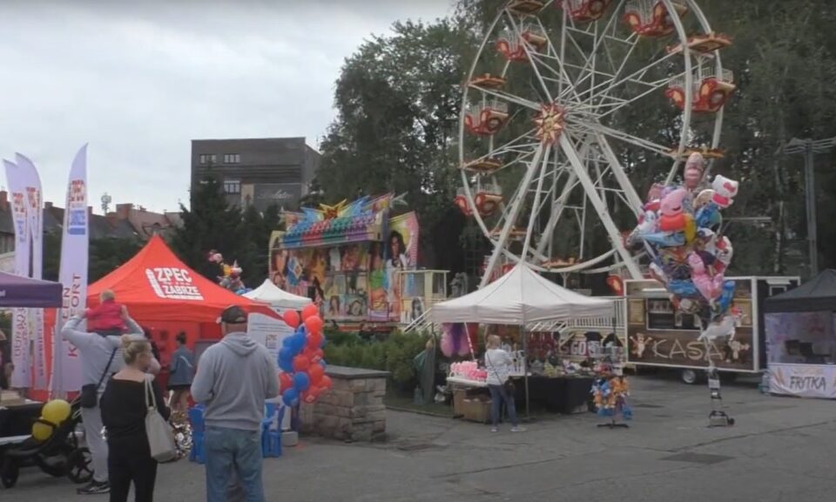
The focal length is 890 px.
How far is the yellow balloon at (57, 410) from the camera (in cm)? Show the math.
Edges: (40, 412), (70, 412)
Actual size ≈ 31.8 cm
Apparent size = 70 - 40 = 30 px
Depth = focal length * actual size / apparent size = 890 * 31.8 / 30 = 943.4 cm
